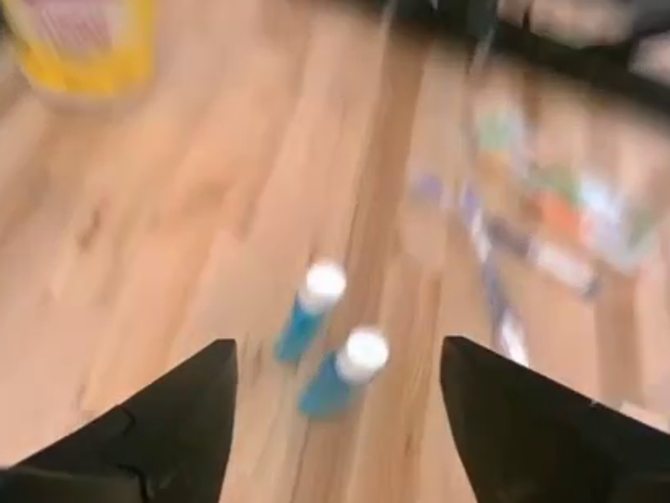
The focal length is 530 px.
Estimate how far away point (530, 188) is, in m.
0.486
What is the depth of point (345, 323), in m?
0.376
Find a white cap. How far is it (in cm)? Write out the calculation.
Position in the image: (365, 352)
Opposite edges: (348, 383), (378, 331)
Apparent size = √((378 − 348)² + (383 − 331)²) = 60 px
True size ≈ 3.1 cm
Distance from the camera = focal length × true size / apparent size = 530 × 3.1 / 60 = 27.4 cm
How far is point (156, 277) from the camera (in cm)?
36.0
